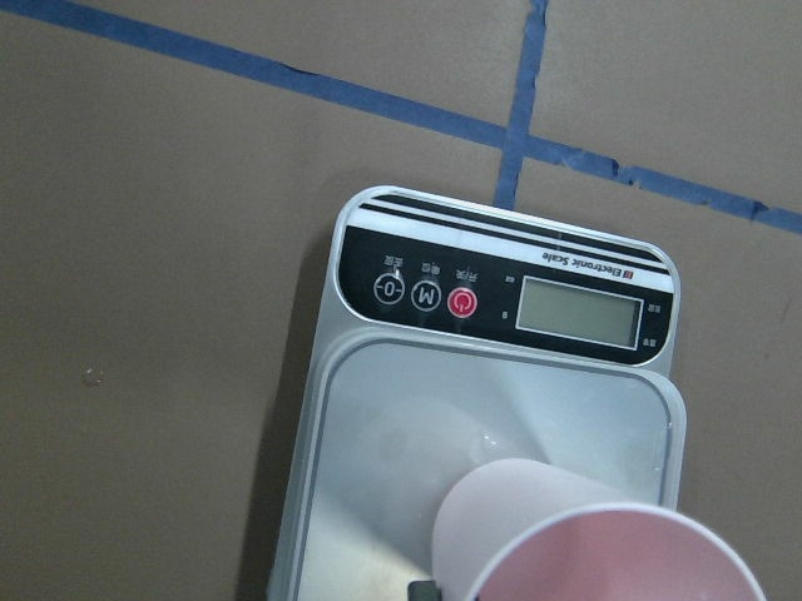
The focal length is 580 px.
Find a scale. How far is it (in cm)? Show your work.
Pixel: (485, 334)
Endpoints: (306, 389), (681, 457)
Size in the image = sqrt((681 - 306)^2 + (457 - 389)^2) = 381 px
Real size ≈ 15.0 cm
Distance from the camera = focal length * real size / size in the image = 580 * 15.0 / 381 = 22.8 cm
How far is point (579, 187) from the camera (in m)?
0.26
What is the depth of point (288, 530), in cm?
20.5
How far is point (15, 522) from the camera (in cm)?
21.0
